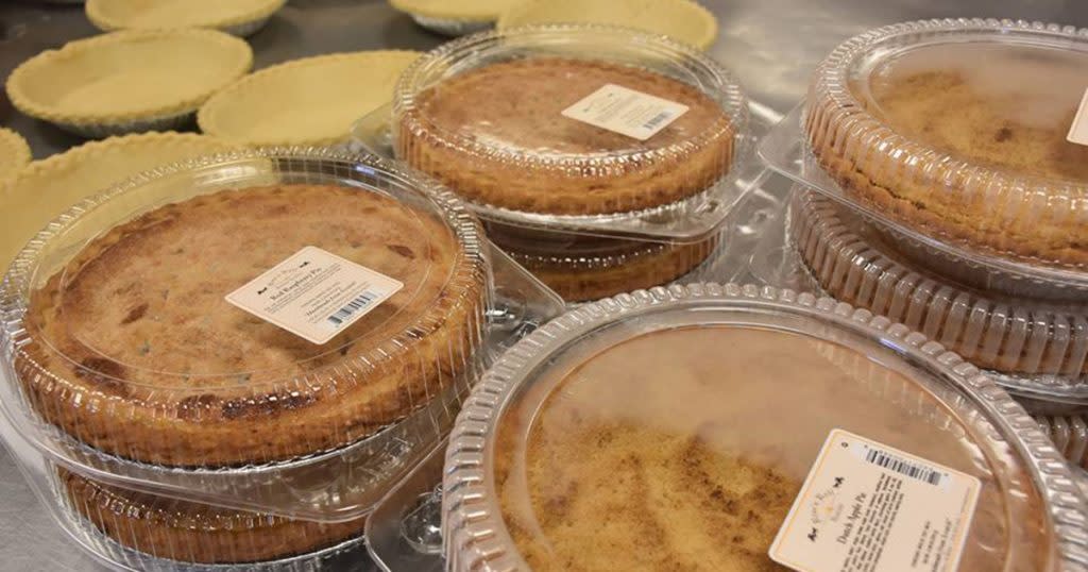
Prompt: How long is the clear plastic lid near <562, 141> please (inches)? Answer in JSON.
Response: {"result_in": 9}

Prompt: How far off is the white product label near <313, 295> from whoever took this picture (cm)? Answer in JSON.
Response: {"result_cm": 75}

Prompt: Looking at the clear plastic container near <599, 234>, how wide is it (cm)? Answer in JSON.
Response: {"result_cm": 22}

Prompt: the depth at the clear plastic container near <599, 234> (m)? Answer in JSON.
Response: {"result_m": 0.86}

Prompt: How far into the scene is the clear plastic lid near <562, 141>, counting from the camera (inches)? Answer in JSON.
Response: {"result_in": 35}

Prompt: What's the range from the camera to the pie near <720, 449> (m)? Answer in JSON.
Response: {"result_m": 0.66}

